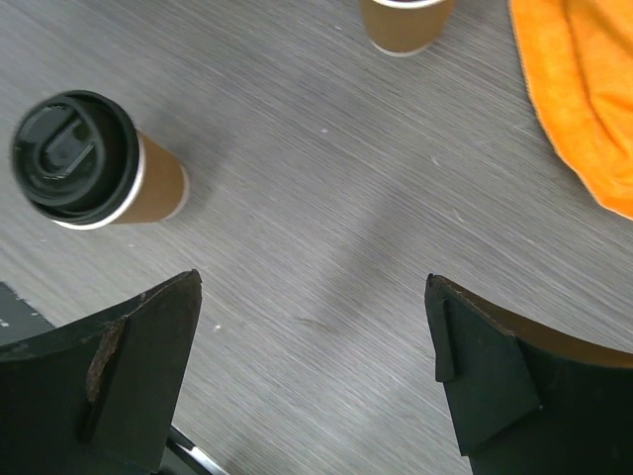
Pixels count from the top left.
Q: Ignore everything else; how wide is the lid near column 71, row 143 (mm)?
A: 76mm
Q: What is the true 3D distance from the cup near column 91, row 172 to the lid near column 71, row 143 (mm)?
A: 27mm
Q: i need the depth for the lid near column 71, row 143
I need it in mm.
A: 246mm
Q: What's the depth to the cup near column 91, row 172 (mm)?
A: 239mm
